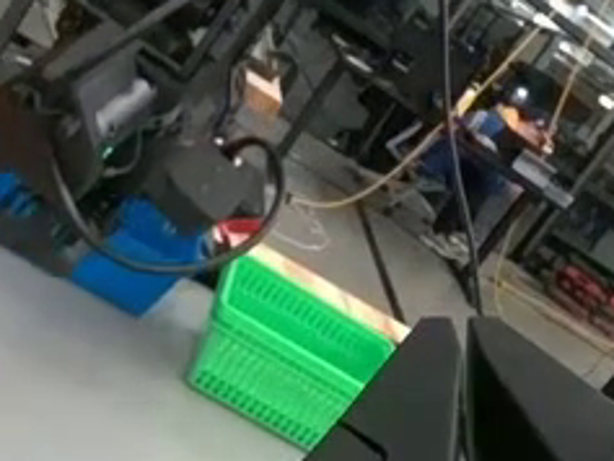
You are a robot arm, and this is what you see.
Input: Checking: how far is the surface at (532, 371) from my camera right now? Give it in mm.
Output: 84
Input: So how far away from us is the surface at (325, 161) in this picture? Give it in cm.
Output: 404.1
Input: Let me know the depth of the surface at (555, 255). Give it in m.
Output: 4.440
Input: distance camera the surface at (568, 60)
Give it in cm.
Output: 414.9
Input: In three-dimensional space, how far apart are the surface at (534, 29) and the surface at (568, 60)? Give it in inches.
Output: 9.5
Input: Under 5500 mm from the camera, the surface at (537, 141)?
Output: yes
